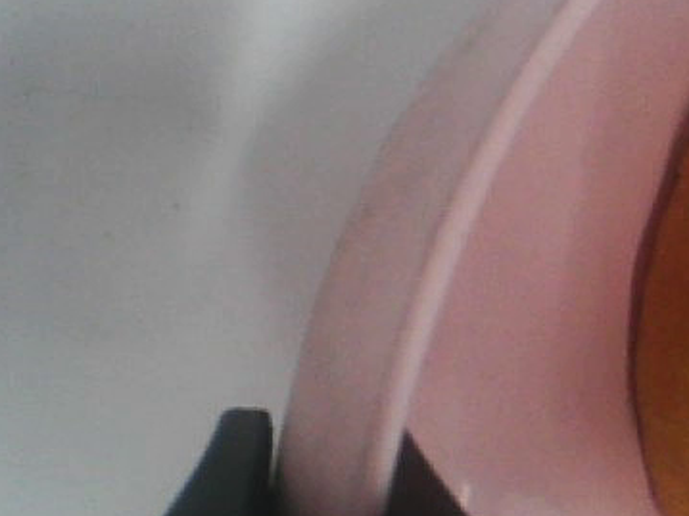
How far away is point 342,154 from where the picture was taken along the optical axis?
0.201m

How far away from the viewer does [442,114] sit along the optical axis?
0.102 m

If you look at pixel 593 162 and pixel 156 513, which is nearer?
pixel 593 162

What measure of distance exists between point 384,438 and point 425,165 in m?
0.028

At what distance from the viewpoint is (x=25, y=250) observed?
6.51 inches

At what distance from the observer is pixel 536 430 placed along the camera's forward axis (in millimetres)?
150

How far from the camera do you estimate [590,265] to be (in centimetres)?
15.4

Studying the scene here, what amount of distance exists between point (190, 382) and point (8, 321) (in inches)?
1.48

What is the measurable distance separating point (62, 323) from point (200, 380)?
31 millimetres

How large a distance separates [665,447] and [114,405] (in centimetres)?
9.6

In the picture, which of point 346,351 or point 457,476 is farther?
point 457,476

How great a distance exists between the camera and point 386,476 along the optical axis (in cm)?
9.5

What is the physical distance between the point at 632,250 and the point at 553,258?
19 mm

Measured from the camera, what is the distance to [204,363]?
0.614 ft

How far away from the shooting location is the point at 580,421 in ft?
0.515

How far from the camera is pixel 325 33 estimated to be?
19.7cm

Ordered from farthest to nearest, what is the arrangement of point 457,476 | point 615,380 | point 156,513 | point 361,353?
point 156,513 > point 615,380 > point 457,476 > point 361,353

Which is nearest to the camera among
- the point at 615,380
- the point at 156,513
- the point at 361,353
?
the point at 361,353

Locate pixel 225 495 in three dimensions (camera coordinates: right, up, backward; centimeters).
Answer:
(-1.2, -2.3, -9.3)

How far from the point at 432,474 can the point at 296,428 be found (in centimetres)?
1.5

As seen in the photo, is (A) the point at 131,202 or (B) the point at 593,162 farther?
(A) the point at 131,202

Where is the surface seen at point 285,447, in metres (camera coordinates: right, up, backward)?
(-0.006, -0.019, -0.099)

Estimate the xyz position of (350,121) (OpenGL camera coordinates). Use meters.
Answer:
(0.001, 0.029, -0.202)
